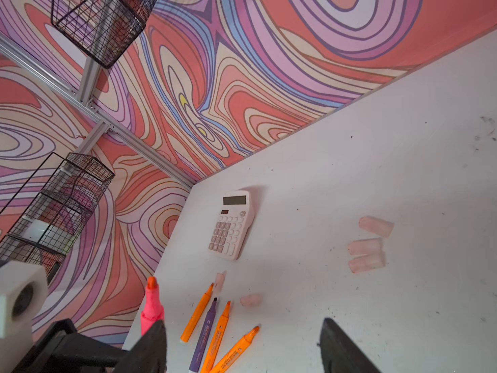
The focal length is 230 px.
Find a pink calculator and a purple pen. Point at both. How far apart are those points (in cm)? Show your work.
Pink calculator: at (231, 224), depth ≈ 52.1 cm
Purple pen: at (205, 337), depth ≈ 41.7 cm
Difference across the image ≈ 18.8 cm
Depth difference = 52.1 - 41.7 = 10.4 cm
Total distance = √(difference across the image² + depth difference²) = √(18.8² + 10.4²) = 21.5 cm
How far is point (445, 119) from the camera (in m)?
0.30
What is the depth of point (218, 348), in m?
0.39
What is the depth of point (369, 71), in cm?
44.3
